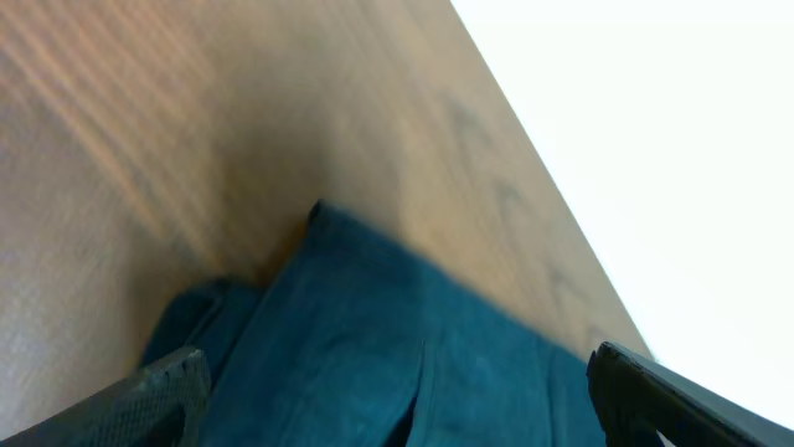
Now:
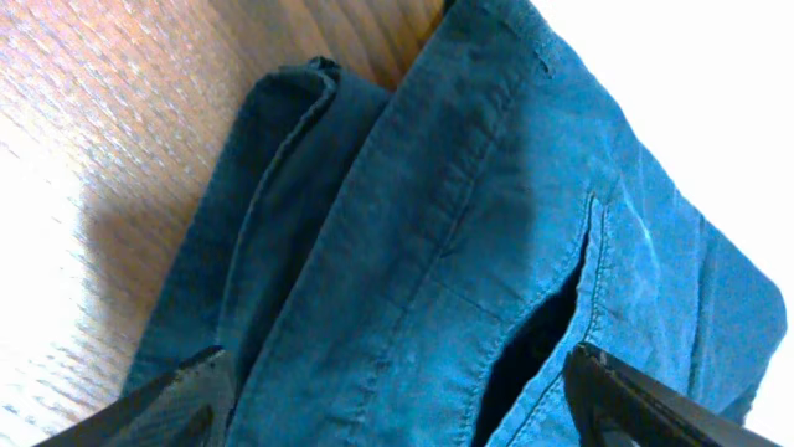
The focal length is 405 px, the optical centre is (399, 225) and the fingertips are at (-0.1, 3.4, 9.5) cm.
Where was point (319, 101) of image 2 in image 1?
[212, 308]
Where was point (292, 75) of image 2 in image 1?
[195, 294]
